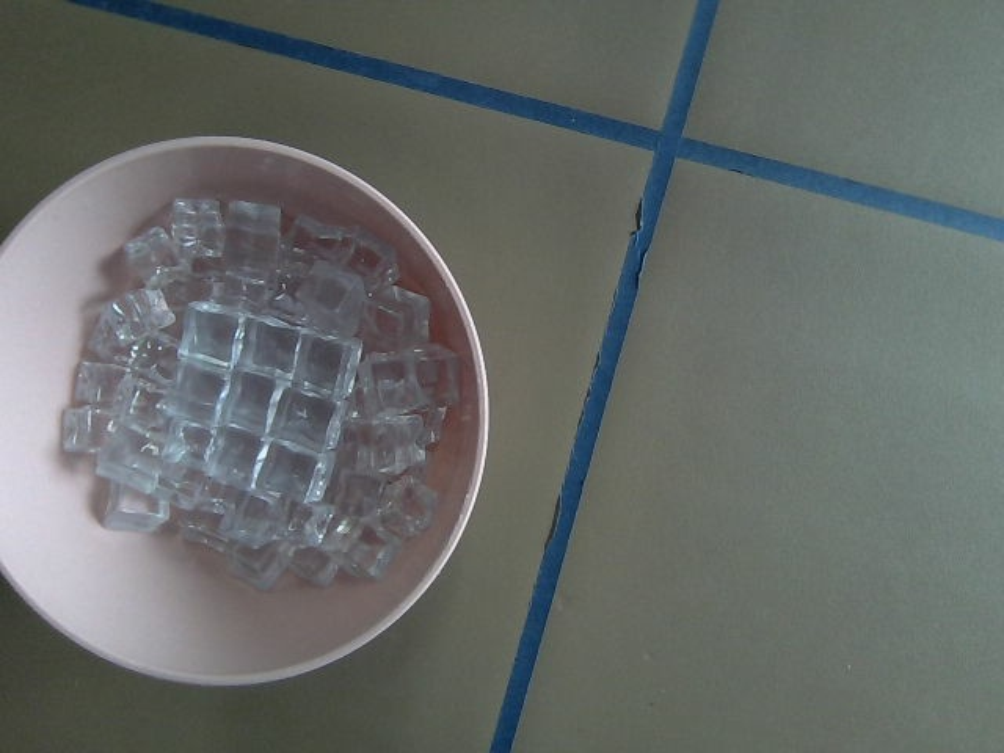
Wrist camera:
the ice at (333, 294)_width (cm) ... 2.7
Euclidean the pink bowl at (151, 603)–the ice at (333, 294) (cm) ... 15.0
